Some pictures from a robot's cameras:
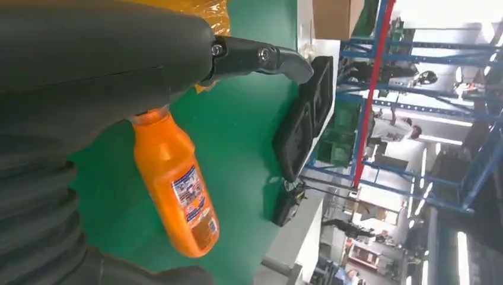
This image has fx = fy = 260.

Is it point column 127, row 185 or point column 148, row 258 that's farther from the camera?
point column 148, row 258
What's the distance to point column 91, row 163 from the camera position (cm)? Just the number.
28.1
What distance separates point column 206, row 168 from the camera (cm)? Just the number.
48.6
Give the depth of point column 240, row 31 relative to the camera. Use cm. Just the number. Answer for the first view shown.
49.3
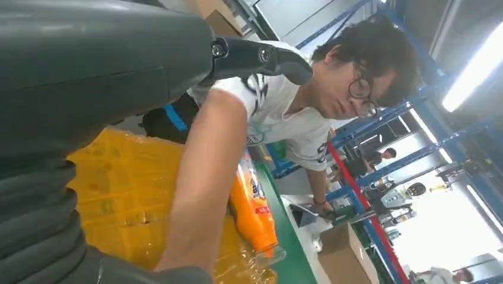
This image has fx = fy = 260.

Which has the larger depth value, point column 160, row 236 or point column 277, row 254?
point column 277, row 254
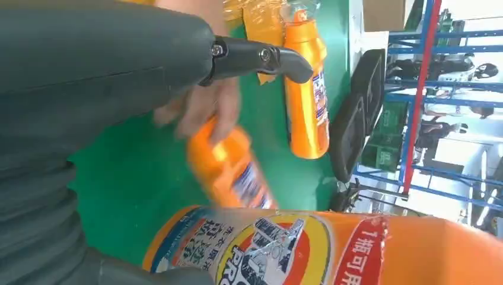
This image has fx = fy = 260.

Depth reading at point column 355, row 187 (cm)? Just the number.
87.7
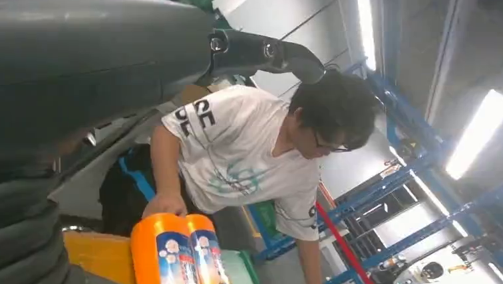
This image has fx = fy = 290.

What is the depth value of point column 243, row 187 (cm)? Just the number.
84.0
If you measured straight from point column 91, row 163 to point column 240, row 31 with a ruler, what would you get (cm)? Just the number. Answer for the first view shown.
35.5
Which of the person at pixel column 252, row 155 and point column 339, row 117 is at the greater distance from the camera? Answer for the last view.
person at pixel column 252, row 155
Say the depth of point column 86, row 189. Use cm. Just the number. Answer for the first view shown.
28.2
